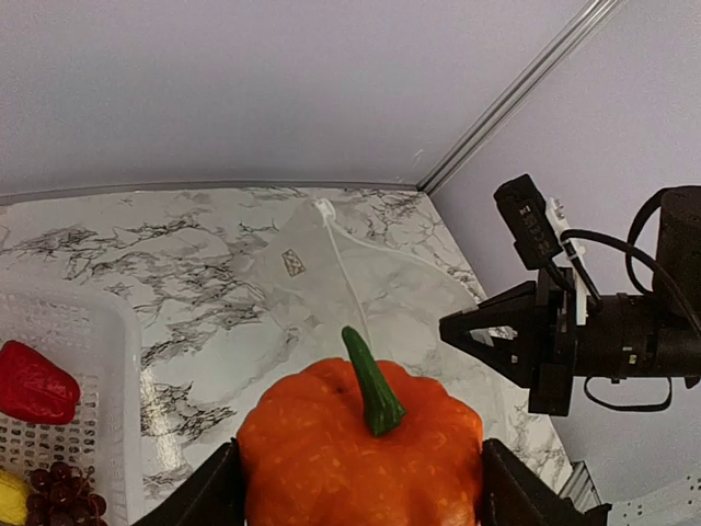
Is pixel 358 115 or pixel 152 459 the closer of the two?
pixel 152 459

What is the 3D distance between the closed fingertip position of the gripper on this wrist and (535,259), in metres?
0.162

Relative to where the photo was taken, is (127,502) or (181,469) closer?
(127,502)

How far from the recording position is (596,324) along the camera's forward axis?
19.7cm

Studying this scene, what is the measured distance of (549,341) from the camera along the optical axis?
0.700ft

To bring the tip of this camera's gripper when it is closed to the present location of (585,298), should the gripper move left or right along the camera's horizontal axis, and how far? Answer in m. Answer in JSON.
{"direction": "right", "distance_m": 0.139}

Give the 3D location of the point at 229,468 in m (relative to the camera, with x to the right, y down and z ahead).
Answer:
(-0.032, 0.050, 0.081)

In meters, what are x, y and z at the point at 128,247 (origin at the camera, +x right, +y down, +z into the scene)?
(-0.284, -0.029, 0.400)

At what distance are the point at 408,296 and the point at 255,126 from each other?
1.183 feet

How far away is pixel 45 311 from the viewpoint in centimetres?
24.7

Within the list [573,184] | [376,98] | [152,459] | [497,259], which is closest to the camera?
[152,459]

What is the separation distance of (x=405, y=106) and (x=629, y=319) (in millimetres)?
521

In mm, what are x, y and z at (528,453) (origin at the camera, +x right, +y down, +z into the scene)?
(307, 327, 560)

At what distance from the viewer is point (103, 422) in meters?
0.287

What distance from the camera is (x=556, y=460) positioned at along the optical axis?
0.587 m

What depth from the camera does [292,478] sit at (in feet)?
0.223

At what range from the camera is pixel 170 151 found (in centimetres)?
45.5

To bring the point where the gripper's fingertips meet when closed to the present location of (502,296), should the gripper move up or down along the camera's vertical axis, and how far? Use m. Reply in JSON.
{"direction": "up", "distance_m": 0.034}

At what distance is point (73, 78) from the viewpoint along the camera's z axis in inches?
11.24

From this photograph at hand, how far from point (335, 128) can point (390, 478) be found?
57.6 cm

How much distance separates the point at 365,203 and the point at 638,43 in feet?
2.037

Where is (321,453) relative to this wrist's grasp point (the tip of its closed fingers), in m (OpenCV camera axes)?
(-0.009, -0.014, -0.020)

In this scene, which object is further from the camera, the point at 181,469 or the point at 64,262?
the point at 64,262

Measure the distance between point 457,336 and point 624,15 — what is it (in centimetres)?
70.1

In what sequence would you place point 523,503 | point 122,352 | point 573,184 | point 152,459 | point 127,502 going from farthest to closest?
point 573,184 > point 152,459 > point 122,352 > point 127,502 > point 523,503

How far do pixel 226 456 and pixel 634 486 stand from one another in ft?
2.794

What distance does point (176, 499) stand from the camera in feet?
0.204
